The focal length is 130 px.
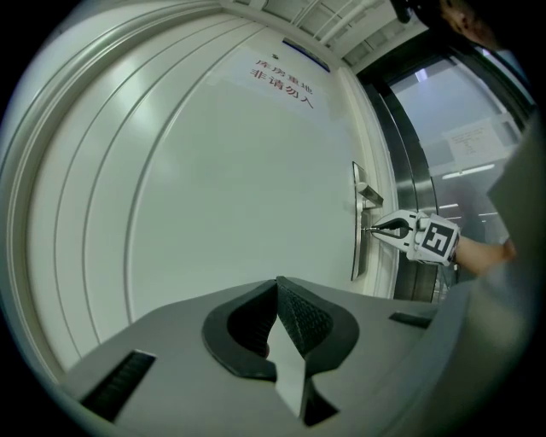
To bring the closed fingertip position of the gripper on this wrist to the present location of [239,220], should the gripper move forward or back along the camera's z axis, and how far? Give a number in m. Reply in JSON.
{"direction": "forward", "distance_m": 0.060}

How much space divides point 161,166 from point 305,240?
0.245 m

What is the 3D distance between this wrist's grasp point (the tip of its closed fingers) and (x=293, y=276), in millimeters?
104

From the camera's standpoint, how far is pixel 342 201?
285 millimetres

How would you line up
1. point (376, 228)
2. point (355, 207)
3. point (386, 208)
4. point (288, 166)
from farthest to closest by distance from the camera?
1. point (386, 208)
2. point (355, 207)
3. point (376, 228)
4. point (288, 166)

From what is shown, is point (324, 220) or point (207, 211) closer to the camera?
point (207, 211)

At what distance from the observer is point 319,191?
0.249 meters

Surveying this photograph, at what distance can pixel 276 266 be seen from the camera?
0.621 feet

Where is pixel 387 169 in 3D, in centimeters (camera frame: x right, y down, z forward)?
(42.0, -17.9, 37.3)

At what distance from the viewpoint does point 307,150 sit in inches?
9.71

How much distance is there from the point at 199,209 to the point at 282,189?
12.9 cm

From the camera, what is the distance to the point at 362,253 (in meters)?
0.304

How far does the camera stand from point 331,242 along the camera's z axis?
25.2 centimetres

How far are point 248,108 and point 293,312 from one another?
0.297 m

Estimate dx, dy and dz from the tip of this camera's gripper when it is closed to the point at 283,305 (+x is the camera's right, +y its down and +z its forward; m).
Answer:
(-0.001, 0.018, -0.018)

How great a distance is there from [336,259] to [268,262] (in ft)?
0.534

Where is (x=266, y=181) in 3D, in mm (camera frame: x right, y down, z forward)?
(-13, -56, 195)

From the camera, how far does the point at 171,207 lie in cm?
13.0

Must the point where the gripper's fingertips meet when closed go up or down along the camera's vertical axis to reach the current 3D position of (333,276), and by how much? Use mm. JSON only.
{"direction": "down", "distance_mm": 73}

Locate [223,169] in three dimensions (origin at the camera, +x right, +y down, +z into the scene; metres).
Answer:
(-0.071, -0.067, 0.165)

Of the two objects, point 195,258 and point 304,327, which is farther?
point 195,258

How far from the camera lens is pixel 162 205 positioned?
4.95 inches

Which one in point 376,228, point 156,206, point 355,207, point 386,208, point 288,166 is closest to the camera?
point 156,206

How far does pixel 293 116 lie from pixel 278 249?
0.281 metres

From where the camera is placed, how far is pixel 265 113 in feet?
0.681

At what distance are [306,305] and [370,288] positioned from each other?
0.379 meters
